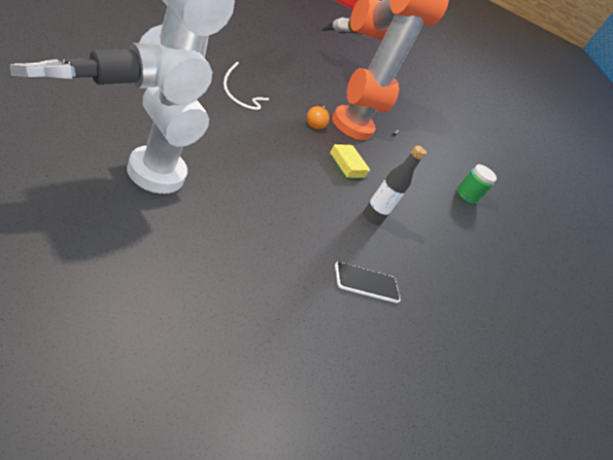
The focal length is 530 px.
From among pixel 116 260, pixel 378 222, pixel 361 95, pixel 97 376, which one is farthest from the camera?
pixel 361 95

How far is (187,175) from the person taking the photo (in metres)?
1.201

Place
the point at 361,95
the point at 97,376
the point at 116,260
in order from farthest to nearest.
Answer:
the point at 361,95, the point at 116,260, the point at 97,376

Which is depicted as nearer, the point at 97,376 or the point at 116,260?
the point at 97,376

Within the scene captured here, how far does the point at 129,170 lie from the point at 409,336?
0.695m

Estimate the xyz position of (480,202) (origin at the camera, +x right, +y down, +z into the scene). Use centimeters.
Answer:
(56.4, -8.8, 172.5)

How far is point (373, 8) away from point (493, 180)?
2.111ft

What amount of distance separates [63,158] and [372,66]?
91.5cm

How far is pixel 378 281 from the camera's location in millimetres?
1215

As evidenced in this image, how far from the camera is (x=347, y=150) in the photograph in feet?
4.981

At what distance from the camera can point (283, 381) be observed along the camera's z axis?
3.040 feet

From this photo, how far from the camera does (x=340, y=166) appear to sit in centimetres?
149.3

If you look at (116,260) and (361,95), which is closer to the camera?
(116,260)

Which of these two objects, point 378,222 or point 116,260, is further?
point 378,222

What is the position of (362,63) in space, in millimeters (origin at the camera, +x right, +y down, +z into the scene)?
(227, -672, 2141)

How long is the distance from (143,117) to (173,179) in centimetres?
26.2

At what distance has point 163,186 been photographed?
1.106 m

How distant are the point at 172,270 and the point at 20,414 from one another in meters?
0.358

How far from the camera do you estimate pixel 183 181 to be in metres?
1.148

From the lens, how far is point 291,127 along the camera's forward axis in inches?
60.96

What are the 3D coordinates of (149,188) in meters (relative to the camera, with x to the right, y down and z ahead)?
(-0.331, -0.088, 1.104)

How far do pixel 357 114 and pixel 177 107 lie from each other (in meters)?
0.769

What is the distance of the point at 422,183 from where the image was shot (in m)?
1.649
